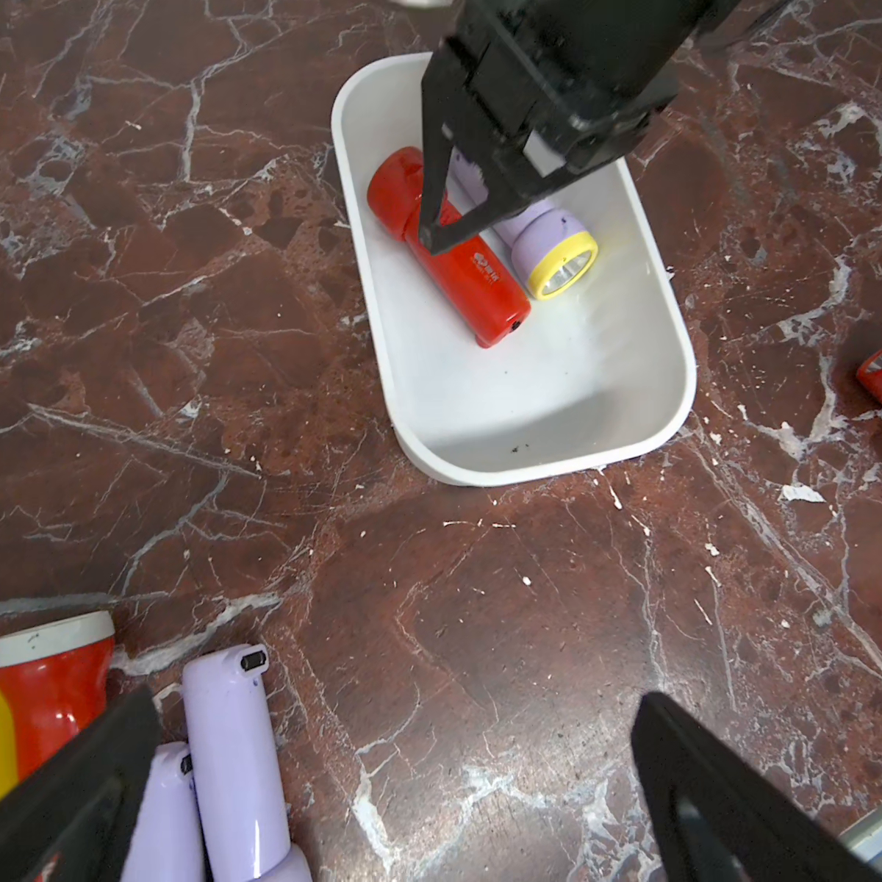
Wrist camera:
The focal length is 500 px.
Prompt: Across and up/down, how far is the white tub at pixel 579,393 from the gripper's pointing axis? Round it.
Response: Right: 12 cm, then down: 3 cm.

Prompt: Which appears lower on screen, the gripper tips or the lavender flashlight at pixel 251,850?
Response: The lavender flashlight at pixel 251,850.

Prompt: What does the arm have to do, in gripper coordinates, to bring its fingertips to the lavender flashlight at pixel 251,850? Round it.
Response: Left: 6 cm, then down: 16 cm, then forward: 5 cm.

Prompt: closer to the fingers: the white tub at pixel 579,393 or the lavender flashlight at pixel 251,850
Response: The lavender flashlight.

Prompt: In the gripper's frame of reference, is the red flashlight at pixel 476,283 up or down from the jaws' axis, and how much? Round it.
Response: Up: 3 cm.

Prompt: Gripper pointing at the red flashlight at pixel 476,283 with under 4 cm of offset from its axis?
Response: No.

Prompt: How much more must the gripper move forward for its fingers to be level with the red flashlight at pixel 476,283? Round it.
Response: About 23 cm.

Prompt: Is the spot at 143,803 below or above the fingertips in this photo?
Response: Below.

